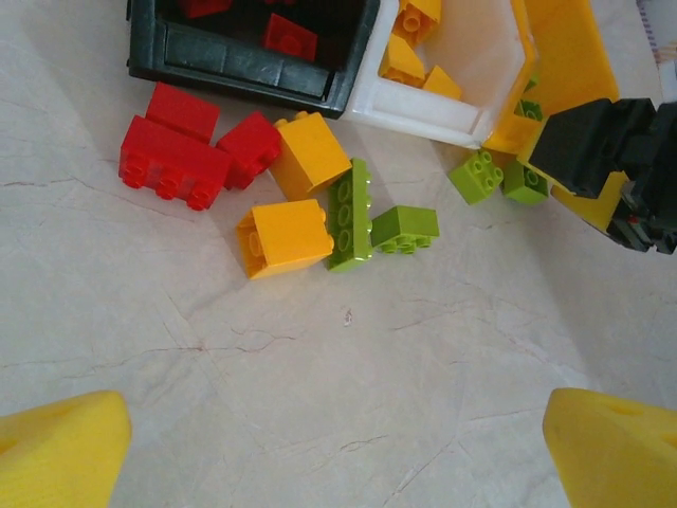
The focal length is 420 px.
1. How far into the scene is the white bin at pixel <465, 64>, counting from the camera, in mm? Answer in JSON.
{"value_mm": 316}
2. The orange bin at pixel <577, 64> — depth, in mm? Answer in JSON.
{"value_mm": 360}
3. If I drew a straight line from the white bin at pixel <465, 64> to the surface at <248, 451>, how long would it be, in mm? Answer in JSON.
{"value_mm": 304}
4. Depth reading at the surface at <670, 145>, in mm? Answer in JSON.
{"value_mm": 246}
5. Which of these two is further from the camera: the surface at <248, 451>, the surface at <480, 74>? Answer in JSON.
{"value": "surface at <480, 74>"}
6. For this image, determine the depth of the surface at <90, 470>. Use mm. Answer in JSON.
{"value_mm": 80}
